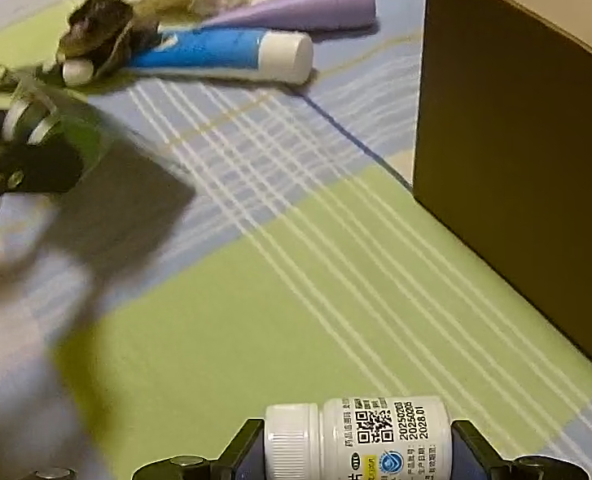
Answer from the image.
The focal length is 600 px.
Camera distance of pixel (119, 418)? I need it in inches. Approximately 8.5in
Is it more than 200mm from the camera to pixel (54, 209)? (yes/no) Yes
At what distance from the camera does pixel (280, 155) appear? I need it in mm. Approximately 296mm
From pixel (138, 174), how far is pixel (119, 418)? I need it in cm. Approximately 12.7cm
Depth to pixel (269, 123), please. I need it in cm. Approximately 31.2cm
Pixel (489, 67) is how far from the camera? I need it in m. Approximately 0.186m
